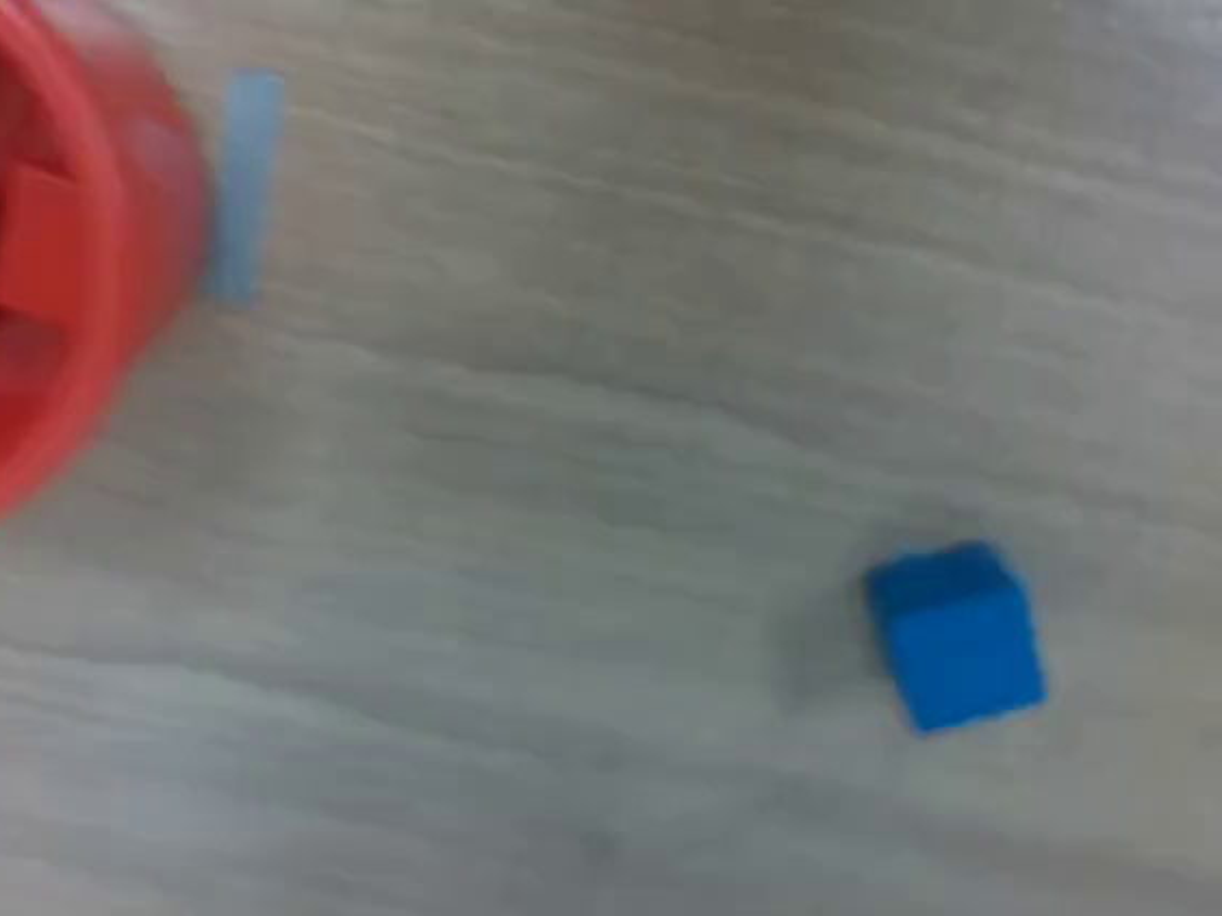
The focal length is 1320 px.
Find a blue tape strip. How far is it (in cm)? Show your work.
Pixel: (255, 116)
Edges: (234, 301), (259, 72)
Size in the image = sqrt((259 - 234)**2 + (301 - 72)**2) = 230 px
Actual size ~ 4.3 cm
Distance from the camera = focal length * actual size / size in the image = 1320 * 4.3 / 230 = 24.7 cm
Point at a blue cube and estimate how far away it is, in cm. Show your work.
Pixel: (953, 621)
Edges: (935, 553), (979, 719)
Size in the image = sqrt((979 - 935)**2 + (719 - 553)**2) = 172 px
Actual size ~ 3.4 cm
Distance from the camera = focal length * actual size / size in the image = 1320 * 3.4 / 172 = 26.1 cm
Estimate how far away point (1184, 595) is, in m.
0.275
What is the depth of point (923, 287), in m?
0.257
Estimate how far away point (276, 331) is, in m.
0.264
